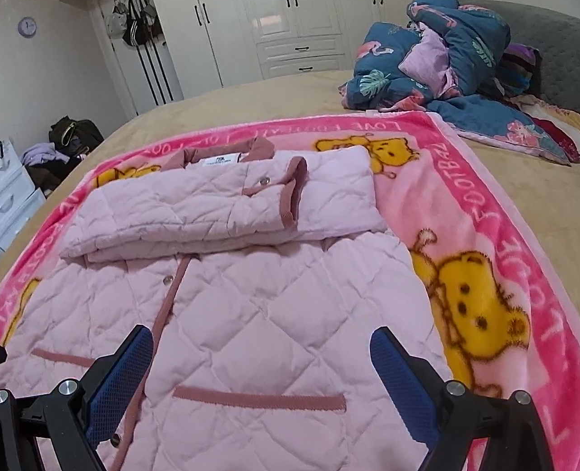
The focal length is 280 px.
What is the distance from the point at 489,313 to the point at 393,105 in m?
0.692

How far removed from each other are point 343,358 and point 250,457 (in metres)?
0.107

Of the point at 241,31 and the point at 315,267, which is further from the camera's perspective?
the point at 241,31

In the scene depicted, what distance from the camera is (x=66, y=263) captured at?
356 mm

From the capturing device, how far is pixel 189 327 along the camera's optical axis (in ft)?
0.817

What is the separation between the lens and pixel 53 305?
28.7 centimetres

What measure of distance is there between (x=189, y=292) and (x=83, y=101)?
3.005m

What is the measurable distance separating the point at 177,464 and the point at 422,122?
817mm

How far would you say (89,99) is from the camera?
6.907ft

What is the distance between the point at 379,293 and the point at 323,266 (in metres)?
0.067

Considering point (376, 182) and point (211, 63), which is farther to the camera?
point (211, 63)

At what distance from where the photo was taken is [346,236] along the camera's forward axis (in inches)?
12.44

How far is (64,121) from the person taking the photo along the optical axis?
1613 mm

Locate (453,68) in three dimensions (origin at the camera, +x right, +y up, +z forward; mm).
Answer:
(560, 563, 683)

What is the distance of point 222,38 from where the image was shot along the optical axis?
1.991 m

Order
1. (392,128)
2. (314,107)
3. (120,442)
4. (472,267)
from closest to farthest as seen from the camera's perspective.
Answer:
1. (120,442)
2. (472,267)
3. (392,128)
4. (314,107)

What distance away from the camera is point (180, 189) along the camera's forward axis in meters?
0.375

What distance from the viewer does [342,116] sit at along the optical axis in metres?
0.710

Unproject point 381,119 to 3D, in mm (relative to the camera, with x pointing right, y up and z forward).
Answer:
(253, 316, 676)

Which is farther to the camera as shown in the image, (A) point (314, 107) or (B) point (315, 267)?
(A) point (314, 107)

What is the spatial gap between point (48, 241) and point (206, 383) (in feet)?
1.914

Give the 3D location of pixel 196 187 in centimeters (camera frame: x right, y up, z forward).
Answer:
(-13.2, 7.0, 37.6)

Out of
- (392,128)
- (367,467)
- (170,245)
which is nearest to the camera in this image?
(367,467)
